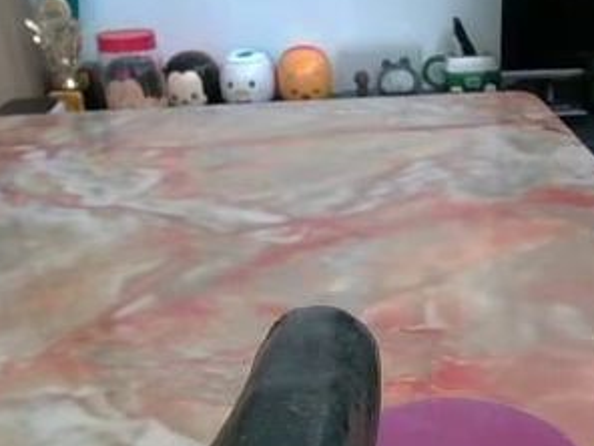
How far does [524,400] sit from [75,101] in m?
1.288

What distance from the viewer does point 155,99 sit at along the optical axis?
1.494 m

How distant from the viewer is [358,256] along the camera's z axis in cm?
52.0

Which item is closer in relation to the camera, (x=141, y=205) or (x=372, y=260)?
(x=372, y=260)

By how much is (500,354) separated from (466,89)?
46.99 inches

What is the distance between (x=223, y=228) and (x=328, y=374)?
0.507 m

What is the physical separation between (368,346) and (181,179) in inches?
24.12

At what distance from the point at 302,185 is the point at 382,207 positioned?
0.084 meters

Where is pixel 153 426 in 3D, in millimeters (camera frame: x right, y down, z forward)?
(-62, 90, 366)

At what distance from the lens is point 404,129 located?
806 millimetres

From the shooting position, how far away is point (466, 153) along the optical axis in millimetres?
711

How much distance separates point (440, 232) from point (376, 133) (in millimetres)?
264

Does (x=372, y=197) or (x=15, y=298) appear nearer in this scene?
(x=15, y=298)

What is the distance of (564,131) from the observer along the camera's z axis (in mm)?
760

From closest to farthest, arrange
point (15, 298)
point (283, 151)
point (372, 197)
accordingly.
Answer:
point (15, 298), point (372, 197), point (283, 151)

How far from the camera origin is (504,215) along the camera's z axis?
563 millimetres

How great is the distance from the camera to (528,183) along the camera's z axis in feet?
2.047

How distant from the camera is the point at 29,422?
15.06 inches

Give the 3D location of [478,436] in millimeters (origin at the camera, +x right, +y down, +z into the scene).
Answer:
(48, 57, 212)

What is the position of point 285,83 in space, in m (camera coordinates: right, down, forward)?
(-0.015, -0.248, 1.533)

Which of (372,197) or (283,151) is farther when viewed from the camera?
(283,151)

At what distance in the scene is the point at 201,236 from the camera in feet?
1.895

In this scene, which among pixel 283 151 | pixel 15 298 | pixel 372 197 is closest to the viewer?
pixel 15 298
